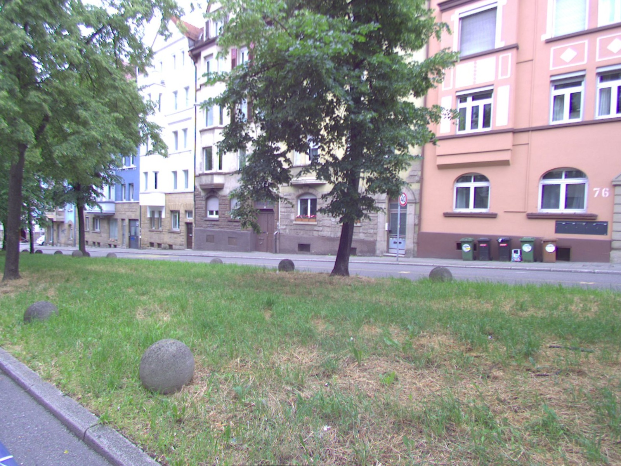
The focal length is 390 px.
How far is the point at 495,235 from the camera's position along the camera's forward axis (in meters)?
16.4

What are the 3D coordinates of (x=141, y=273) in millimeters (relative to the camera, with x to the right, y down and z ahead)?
(-4961, 1150, 10977)

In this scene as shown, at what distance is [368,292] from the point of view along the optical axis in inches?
263

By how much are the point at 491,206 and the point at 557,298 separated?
11.2 meters

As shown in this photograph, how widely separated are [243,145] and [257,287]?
2893mm

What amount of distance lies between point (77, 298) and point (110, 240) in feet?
116

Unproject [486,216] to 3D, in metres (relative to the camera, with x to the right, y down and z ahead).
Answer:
(7.27, -0.67, 16.78)

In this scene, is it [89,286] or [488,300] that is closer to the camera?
[488,300]

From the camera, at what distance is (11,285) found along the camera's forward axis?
375 inches

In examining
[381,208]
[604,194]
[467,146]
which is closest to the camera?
[381,208]

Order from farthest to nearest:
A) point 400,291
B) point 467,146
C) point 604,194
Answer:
point 467,146, point 604,194, point 400,291

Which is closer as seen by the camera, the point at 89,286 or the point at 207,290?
the point at 207,290

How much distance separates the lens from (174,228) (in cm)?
3212

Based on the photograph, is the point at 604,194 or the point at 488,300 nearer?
the point at 488,300

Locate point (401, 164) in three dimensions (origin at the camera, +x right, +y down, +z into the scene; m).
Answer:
(1.72, -1.28, 7.56)

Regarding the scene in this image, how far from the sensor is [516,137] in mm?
16039

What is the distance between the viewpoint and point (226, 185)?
88.7 feet

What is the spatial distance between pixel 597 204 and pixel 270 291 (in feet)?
43.5

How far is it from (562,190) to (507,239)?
260 centimetres

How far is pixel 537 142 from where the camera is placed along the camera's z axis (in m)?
15.6

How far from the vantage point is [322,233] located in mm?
21959

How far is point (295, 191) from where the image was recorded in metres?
23.1

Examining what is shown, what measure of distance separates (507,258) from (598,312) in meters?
11.3
